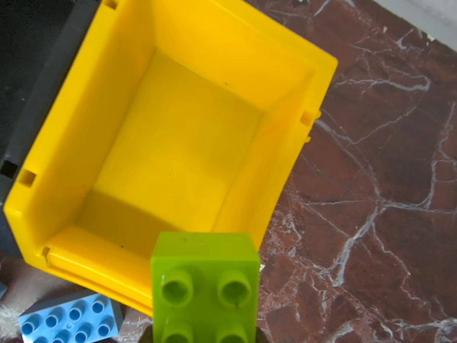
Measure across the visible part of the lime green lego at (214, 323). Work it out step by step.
Actual size ≈ 2.9 cm
Edges: (153, 323), (256, 323)
Size in pixels = 256 - 153 = 103 px
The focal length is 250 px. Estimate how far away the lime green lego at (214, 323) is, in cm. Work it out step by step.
Depth = focal length * actual size / size in pixels = 250 * 2.9 / 103 = 7.0 cm
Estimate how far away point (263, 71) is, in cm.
16.0
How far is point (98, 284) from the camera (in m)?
0.170
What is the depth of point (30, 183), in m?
0.121
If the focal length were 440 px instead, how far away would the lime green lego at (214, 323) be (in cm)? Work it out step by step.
Depth = focal length * actual size / size in pixels = 440 * 2.9 / 103 = 12.4 cm
